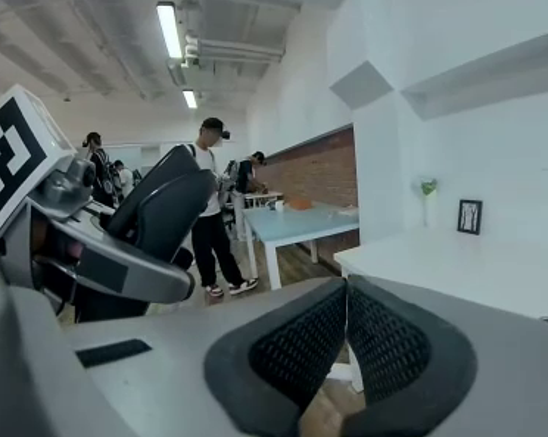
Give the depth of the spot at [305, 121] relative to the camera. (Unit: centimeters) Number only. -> 207
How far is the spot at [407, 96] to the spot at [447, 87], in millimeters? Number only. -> 206
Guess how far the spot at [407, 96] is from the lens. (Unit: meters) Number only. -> 0.84
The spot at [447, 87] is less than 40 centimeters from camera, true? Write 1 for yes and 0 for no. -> 0
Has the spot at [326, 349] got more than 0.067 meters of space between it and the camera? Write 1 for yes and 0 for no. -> 1
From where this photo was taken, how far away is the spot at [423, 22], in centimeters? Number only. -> 57
